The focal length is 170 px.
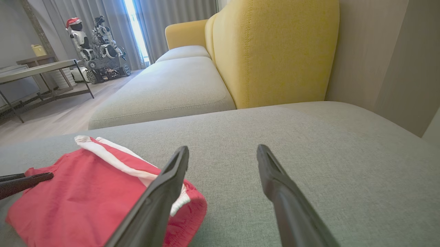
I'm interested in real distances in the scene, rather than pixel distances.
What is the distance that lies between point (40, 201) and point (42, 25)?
3.960 meters

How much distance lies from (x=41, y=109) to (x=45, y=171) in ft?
8.209

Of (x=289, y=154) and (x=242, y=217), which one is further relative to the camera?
(x=289, y=154)

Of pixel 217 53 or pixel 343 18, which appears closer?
pixel 343 18

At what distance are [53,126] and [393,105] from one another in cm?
219.3

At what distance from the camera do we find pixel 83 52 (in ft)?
9.401

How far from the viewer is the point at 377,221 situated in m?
0.165

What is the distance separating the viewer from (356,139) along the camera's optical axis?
28.1 centimetres

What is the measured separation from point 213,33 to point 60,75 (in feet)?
8.872

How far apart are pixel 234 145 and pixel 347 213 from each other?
17.5cm

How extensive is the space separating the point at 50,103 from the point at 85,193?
2.777 meters

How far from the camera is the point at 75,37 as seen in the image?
2.755 metres

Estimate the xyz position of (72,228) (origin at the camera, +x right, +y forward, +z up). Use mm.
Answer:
(-157, 172, -97)

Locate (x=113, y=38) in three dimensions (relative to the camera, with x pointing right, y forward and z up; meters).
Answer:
(-1.980, 3.048, 1.830)

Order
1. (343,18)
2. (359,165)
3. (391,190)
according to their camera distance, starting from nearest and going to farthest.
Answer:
(391,190) < (359,165) < (343,18)

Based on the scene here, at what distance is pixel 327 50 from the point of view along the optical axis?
50.0 centimetres

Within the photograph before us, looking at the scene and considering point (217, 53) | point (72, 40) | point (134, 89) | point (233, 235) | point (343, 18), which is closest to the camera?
point (233, 235)

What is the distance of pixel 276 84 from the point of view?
1.774 feet

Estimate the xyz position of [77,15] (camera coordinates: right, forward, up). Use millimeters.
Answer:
(-2535, 2846, 2178)

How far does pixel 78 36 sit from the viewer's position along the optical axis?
2766 mm

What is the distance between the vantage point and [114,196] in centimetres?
21.3

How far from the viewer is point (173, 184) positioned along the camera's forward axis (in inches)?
3.23

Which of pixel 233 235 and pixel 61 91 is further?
pixel 61 91
